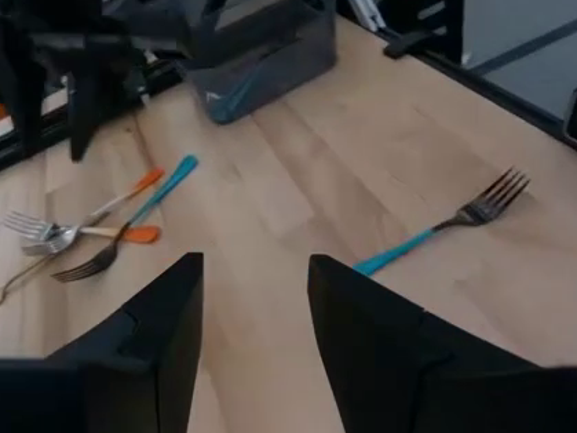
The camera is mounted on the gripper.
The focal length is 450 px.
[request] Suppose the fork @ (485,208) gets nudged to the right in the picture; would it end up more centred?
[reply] No.
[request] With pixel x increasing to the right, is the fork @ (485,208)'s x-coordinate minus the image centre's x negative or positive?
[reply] Positive.
